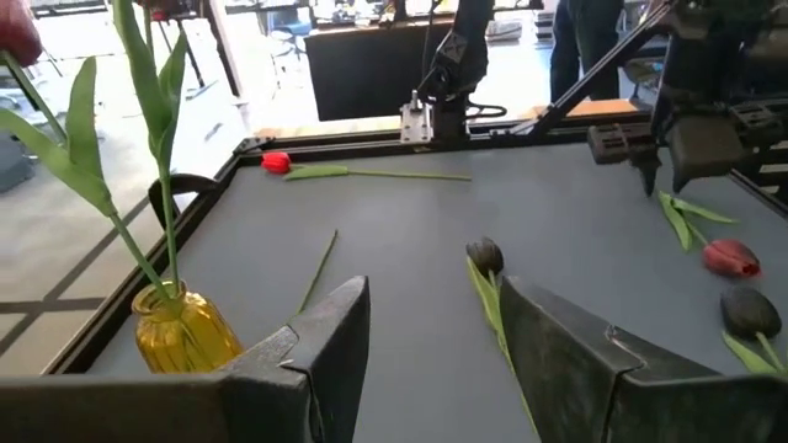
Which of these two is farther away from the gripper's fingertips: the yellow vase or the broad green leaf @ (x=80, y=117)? The broad green leaf.
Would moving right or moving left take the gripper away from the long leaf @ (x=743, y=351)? Left.
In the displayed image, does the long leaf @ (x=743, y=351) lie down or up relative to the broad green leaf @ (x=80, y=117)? Down.
